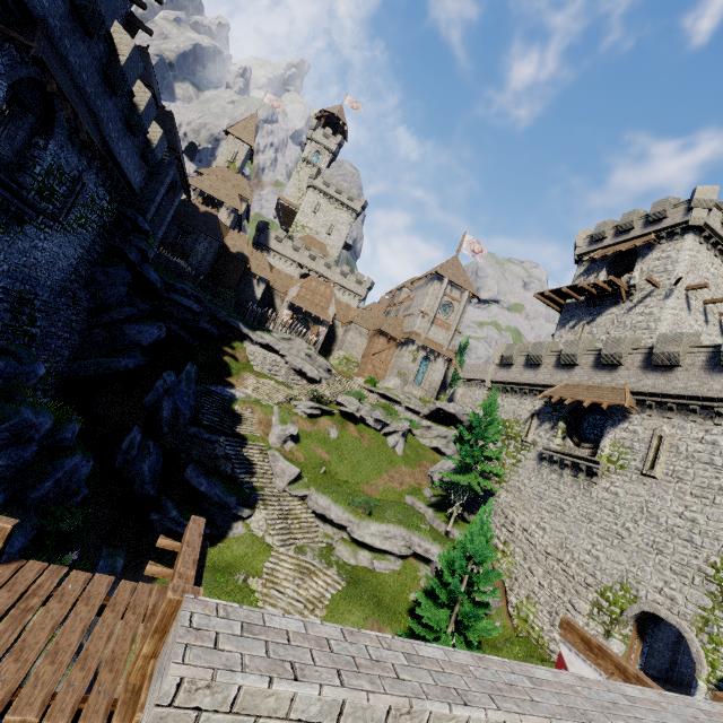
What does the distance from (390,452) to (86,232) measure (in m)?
27.2

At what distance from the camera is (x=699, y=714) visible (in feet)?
18.5

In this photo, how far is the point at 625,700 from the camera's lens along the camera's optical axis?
508cm

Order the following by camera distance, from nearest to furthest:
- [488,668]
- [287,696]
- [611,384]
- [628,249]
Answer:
1. [287,696]
2. [488,668]
3. [611,384]
4. [628,249]

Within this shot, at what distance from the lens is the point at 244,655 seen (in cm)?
313

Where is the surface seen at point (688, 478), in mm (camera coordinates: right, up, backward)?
(15507, -5544, -17141)

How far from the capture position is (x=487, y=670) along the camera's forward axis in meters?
4.43

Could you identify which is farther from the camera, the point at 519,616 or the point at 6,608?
the point at 519,616

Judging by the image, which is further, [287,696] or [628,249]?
[628,249]

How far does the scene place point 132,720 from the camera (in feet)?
9.71

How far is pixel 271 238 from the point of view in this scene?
5881 cm

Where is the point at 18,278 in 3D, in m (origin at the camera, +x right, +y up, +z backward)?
(-14.85, 3.60, -15.66)

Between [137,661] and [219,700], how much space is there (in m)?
1.24

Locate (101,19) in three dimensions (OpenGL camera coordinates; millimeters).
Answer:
(-9021, 11839, -12523)

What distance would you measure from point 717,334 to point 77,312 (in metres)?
45.4

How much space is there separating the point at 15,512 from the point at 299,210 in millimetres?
62011

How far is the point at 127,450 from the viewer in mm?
21938

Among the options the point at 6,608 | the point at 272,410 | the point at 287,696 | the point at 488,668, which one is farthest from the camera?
the point at 272,410

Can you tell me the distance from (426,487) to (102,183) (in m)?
29.5

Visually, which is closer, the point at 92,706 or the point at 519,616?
the point at 92,706

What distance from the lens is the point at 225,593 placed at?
55.2ft

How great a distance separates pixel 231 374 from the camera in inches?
1287

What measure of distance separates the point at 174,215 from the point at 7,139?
24.2 metres
